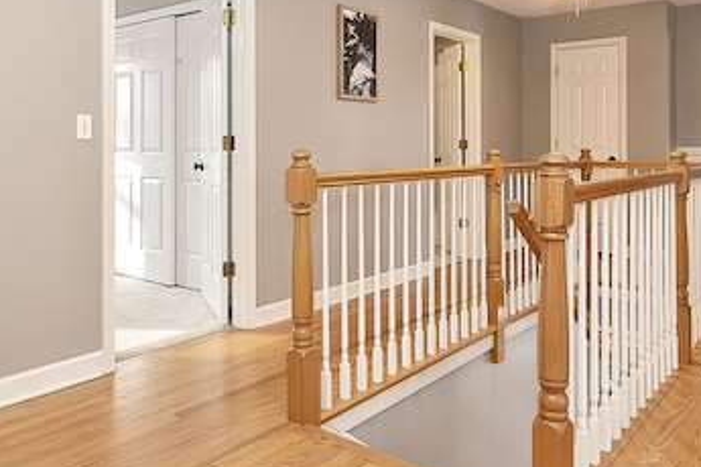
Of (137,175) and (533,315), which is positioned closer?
(533,315)

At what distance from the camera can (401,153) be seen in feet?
15.9

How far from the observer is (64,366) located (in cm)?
292

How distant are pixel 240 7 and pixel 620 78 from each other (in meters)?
4.03

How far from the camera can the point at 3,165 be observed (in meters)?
2.64

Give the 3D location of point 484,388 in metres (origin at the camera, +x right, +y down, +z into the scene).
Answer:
(0.73, 0.83, 3.54)

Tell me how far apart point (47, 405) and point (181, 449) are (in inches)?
30.9

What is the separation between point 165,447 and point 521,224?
1459 millimetres

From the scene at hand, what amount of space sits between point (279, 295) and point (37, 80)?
6.08 ft

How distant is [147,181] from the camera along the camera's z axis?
5.05 metres

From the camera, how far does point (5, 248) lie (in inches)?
106

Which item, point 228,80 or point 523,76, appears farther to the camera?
point 523,76

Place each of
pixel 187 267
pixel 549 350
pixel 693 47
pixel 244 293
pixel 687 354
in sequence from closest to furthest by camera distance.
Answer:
pixel 549 350
pixel 687 354
pixel 244 293
pixel 187 267
pixel 693 47

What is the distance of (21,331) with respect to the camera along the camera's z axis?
2.76 metres

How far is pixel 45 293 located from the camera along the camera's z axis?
283 centimetres

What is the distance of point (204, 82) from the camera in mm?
4060

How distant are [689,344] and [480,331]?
1011 mm

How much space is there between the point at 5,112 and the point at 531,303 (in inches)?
124

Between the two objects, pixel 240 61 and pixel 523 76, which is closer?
pixel 240 61

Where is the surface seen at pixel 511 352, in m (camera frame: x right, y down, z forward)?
(0.94, 0.69, 3.81)

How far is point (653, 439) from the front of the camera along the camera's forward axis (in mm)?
2354

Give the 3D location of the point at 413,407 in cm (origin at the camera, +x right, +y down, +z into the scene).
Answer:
(29, 80, 305)

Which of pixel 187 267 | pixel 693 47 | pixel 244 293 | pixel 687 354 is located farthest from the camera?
pixel 693 47
